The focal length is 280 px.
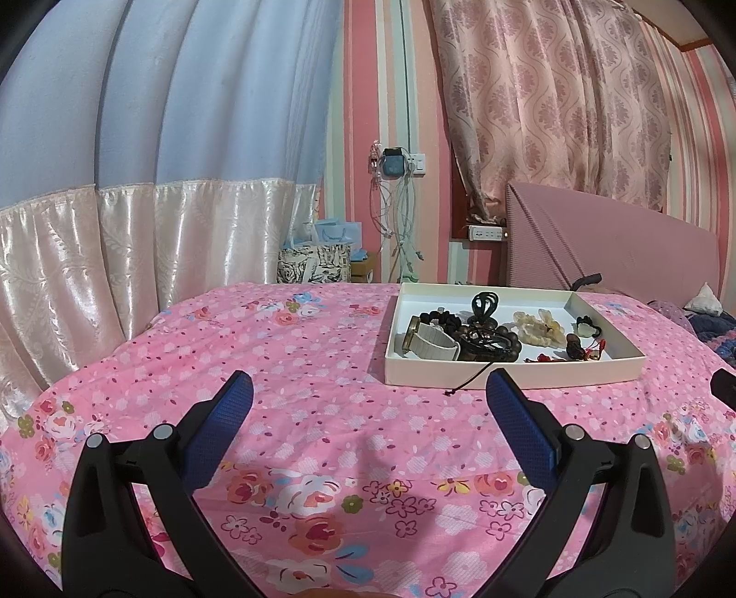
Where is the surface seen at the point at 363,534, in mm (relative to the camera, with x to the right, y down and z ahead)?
(-2, 144, 124)

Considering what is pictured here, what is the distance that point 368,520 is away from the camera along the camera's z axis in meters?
0.134

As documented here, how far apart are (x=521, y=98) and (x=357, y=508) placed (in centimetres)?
139.9

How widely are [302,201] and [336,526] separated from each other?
1.180 meters

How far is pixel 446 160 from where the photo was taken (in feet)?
3.423

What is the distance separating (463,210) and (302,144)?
71.3 centimetres

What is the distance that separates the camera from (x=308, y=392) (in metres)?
0.264

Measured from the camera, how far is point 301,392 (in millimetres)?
263

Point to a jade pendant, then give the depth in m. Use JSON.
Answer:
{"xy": [585, 325], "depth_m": 0.346}

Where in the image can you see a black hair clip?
(484, 305)

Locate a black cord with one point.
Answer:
(469, 380)

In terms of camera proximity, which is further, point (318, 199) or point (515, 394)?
point (318, 199)

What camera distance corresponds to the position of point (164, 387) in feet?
0.777

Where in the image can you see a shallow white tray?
(515, 371)

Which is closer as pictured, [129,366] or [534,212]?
[129,366]

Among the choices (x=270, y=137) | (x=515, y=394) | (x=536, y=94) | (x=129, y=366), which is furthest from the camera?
(x=536, y=94)

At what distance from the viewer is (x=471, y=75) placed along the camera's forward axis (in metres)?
0.867

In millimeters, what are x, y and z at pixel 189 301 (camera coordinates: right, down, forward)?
(-338, 17, 467)

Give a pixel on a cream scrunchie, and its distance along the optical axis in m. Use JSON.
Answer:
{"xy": [538, 328], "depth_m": 0.343}

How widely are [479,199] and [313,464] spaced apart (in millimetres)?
1123

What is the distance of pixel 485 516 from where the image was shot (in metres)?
0.126

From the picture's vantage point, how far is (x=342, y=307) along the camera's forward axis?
46.7cm

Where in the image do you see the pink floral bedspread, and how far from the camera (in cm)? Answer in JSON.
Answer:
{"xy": [299, 350], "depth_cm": 34.1}
